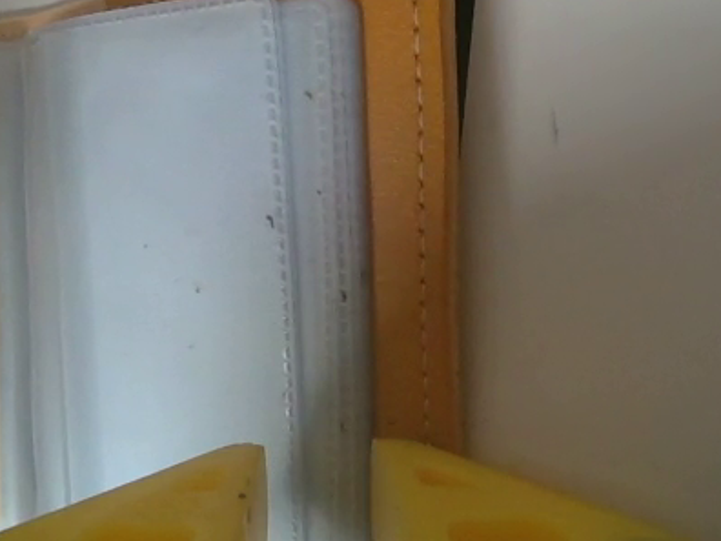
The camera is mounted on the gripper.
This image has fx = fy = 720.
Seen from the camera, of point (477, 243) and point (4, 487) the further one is point (4, 487).
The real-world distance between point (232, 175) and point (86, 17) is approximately 3.7 centimetres.
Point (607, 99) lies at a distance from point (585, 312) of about 2.4 centimetres.
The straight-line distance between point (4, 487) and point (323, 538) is 6.9 centimetres.
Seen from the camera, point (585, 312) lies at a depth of 8.6 centimetres.
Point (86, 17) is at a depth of 10.3 centimetres.
